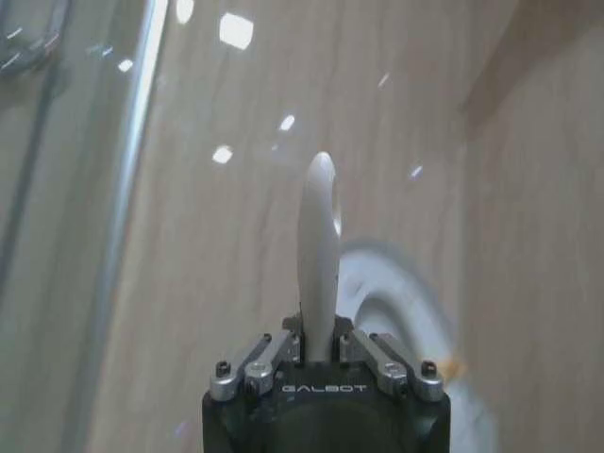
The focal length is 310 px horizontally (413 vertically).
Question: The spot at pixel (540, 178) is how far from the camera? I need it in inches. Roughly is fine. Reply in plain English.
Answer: The distance between the lens and the spot at pixel (540, 178) is 28 in.

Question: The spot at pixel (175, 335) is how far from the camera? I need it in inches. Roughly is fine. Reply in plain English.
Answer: The distance between the lens and the spot at pixel (175, 335) is 23 in.

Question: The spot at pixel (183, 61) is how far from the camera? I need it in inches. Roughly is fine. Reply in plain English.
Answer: The distance between the lens and the spot at pixel (183, 61) is 26 in.

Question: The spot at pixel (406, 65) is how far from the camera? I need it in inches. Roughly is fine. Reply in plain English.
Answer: The distance between the lens and the spot at pixel (406, 65) is 29 in.

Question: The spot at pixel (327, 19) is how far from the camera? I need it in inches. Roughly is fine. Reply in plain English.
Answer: The distance between the lens and the spot at pixel (327, 19) is 28 in.

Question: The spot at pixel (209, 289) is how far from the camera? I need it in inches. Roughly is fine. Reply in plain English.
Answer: The distance between the lens and the spot at pixel (209, 289) is 25 in.

